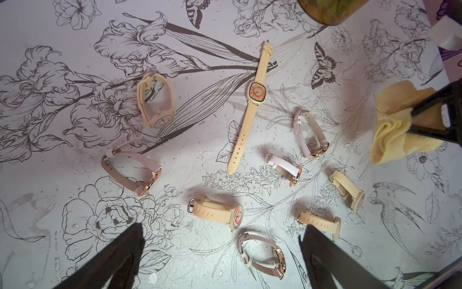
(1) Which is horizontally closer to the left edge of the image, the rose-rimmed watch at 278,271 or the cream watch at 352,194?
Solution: The rose-rimmed watch.
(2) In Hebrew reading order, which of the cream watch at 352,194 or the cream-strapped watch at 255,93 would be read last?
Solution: The cream-strapped watch.
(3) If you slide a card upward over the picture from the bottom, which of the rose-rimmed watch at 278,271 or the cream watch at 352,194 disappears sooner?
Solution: The rose-rimmed watch.
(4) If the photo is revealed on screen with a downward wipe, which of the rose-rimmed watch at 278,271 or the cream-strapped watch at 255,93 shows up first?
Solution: The cream-strapped watch.
